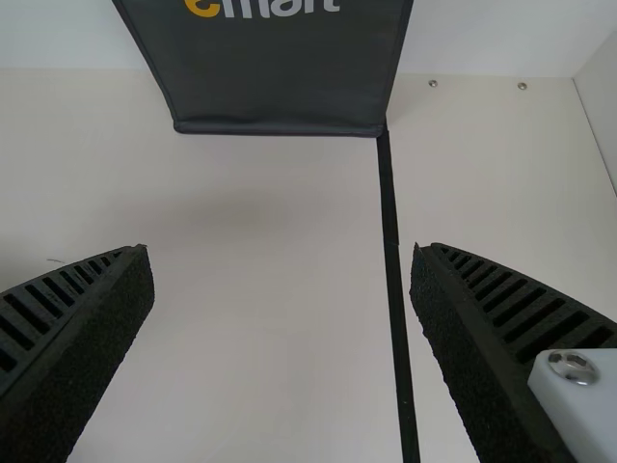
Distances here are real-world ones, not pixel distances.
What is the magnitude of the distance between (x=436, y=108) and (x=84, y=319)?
1.882 feet

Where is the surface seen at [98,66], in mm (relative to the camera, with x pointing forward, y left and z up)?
(583, 328, 257)

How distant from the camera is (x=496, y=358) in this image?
7.1 cm

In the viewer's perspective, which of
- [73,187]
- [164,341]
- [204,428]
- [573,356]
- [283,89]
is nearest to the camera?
[573,356]

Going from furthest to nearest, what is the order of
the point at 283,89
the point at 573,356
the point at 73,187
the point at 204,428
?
the point at 73,187, the point at 283,89, the point at 204,428, the point at 573,356

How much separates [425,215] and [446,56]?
0.259 m

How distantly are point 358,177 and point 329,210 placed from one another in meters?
0.065

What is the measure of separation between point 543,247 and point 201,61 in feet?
1.533

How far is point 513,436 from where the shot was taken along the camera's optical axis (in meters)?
0.061

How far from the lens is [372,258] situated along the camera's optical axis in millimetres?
461

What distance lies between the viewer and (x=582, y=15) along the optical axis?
0.500 metres

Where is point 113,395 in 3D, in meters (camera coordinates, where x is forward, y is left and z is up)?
(0.393, 0.206, -0.173)

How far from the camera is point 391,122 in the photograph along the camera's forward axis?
0.549m

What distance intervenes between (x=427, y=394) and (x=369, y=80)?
36.3 cm

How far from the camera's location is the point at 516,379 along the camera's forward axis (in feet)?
0.216

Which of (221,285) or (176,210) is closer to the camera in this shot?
(221,285)

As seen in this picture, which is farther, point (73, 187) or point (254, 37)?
point (73, 187)

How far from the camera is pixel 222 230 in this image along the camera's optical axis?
1.556 feet

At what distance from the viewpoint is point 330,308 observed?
435mm

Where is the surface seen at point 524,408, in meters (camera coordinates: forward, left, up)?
(0.061, -0.035, -0.029)

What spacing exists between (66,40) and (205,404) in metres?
0.539

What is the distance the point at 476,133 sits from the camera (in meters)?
0.542
